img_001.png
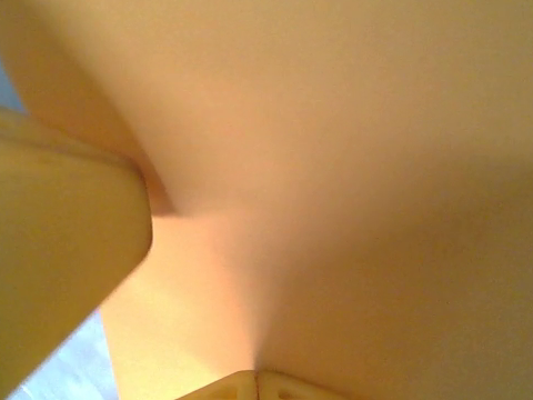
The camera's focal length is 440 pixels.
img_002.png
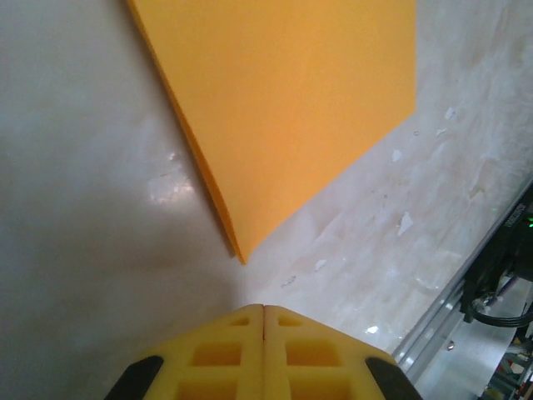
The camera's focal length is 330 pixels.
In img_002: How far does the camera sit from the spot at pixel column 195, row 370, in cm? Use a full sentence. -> The z-distance from the camera to the spot at pixel column 195, row 370 is 6.1 centimeters.
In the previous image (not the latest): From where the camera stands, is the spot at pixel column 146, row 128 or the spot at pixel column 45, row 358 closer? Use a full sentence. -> Checking the spot at pixel column 146, row 128 against the spot at pixel column 45, row 358, the one with less depth is the spot at pixel column 45, row 358.
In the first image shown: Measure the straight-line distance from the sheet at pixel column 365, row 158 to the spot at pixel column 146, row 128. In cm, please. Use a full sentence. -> Between the sheet at pixel column 365, row 158 and the spot at pixel column 146, row 128, the distance is 4.3 centimeters.
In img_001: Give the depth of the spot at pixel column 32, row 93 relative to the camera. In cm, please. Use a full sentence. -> The z-distance from the camera to the spot at pixel column 32, row 93 is 10.0 centimeters.
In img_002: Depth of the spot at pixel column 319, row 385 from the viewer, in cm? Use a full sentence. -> The image puts the spot at pixel column 319, row 385 at a depth of 5.9 centimeters.
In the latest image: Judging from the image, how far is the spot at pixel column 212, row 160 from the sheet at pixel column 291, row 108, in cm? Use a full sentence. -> The distance separating the spot at pixel column 212, row 160 and the sheet at pixel column 291, row 108 is roughly 2.7 centimeters.
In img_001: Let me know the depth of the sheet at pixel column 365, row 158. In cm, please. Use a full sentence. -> The distance from the camera to the sheet at pixel column 365, row 158 is 6.3 centimeters.
